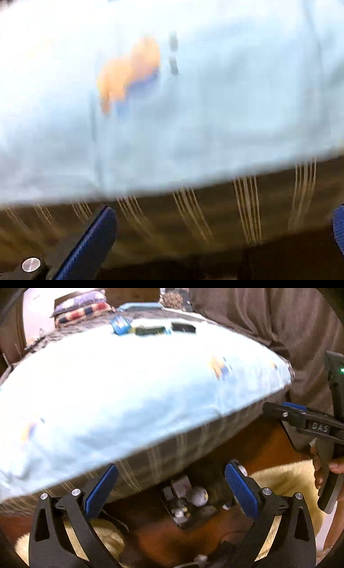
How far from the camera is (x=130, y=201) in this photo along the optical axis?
18.9 cm

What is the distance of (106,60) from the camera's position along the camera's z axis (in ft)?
0.69

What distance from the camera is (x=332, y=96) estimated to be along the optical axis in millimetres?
152

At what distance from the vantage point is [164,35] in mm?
204

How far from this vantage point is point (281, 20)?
17.4 centimetres

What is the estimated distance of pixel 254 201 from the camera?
0.19m

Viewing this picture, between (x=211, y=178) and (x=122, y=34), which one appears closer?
(x=211, y=178)

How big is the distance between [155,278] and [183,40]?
1.681 feet

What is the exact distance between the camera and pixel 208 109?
0.17 m

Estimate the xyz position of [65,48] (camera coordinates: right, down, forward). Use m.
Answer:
(-0.114, -0.093, 0.264)

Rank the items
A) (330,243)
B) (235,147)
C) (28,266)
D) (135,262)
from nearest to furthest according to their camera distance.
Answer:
(28,266) → (235,147) → (135,262) → (330,243)

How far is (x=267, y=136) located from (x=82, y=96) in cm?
13.3

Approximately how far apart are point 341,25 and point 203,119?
0.395 ft

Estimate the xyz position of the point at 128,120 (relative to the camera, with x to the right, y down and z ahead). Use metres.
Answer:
(-0.029, -0.013, 0.181)

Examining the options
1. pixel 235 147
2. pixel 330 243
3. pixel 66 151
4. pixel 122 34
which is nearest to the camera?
pixel 235 147

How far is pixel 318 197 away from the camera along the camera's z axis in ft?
0.63

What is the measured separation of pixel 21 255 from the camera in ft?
0.93

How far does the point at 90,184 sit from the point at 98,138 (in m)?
0.03

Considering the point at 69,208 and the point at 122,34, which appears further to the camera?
the point at 122,34

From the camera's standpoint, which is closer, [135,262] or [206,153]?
[206,153]

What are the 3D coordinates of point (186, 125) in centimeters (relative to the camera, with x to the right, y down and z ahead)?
(0.9, -0.9, 17.3)

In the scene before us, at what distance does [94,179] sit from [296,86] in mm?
149

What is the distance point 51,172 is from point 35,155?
20 millimetres
